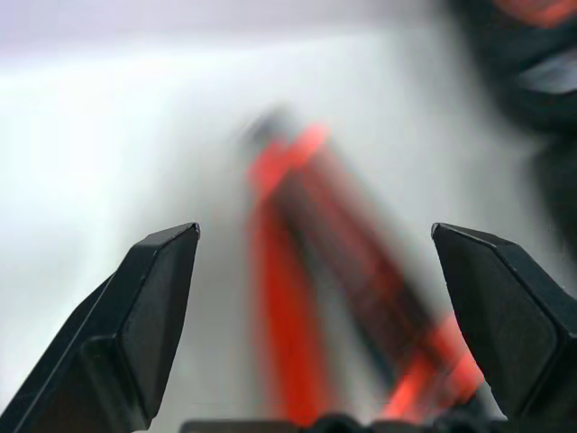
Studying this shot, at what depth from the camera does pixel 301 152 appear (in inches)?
6.20

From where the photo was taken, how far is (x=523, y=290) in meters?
0.067

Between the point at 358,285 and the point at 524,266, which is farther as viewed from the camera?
the point at 358,285

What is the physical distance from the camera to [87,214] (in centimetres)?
13.7

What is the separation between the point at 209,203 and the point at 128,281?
3.11 inches

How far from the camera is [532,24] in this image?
184mm

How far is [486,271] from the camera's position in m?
0.078

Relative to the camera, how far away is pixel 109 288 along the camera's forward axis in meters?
0.066

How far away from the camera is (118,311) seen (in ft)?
0.203

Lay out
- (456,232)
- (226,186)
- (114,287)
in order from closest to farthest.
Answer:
(114,287) < (456,232) < (226,186)

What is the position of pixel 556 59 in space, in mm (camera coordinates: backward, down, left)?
(-176, -78, -134)

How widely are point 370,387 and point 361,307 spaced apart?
27mm

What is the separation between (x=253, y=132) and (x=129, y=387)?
0.395ft

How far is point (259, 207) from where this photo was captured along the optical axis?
0.145 m

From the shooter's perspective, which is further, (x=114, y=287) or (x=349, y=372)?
(x=349, y=372)

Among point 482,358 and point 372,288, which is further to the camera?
point 372,288

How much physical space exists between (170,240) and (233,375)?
54 mm

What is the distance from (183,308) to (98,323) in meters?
0.028

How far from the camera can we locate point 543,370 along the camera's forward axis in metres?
0.062

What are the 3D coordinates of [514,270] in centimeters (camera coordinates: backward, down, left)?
(-7.0, 1.0, -4.5)

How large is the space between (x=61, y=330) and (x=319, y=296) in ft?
0.289

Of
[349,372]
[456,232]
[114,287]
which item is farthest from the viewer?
[349,372]

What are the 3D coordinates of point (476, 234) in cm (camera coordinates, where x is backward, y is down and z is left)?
(-8.6, 0.4, -4.5)
